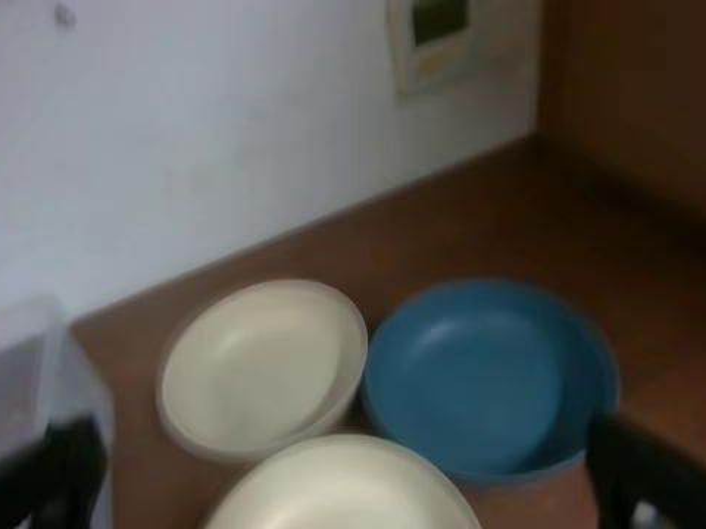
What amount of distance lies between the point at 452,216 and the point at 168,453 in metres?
0.435

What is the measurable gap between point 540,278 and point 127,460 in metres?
0.462

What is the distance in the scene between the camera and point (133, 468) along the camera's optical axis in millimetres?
439

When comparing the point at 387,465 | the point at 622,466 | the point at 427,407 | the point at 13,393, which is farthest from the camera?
the point at 13,393

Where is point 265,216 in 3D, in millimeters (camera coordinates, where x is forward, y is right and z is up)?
(668, -123, 67)

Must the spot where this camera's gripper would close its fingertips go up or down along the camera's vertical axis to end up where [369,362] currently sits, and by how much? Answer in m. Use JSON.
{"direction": "down", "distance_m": 0.053}

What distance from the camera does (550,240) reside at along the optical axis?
571mm

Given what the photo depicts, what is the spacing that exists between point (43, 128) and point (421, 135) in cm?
47.9

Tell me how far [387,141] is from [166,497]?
1.678ft

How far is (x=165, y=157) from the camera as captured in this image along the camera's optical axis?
567 mm

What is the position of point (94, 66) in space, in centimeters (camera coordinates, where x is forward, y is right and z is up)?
(48.6, -27.1, 20.8)

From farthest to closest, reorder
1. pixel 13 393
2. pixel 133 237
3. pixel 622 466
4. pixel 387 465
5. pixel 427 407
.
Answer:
1. pixel 133 237
2. pixel 13 393
3. pixel 427 407
4. pixel 387 465
5. pixel 622 466

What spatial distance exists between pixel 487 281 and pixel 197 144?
37.3cm

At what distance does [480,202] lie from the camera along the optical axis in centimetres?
65.1

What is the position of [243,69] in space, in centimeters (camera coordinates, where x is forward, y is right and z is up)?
(54.8, -12.8, 22.7)

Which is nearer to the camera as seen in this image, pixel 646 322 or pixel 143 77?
pixel 646 322

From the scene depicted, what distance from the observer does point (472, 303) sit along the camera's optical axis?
1.575 ft

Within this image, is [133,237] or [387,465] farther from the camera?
[133,237]

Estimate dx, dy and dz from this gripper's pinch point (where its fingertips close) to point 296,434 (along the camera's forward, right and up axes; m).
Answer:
(0.341, -0.048, -0.121)

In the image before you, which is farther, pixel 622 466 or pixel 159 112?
pixel 159 112

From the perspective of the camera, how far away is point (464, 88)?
679 mm

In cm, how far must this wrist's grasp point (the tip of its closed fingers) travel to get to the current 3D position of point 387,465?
29.6

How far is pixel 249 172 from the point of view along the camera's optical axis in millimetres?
622

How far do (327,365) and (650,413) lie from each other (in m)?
0.284

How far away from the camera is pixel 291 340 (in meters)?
0.520

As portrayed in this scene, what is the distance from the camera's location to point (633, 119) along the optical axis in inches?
24.14

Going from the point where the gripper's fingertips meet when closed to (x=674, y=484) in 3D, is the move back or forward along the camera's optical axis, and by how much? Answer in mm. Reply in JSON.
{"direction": "back", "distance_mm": 24}
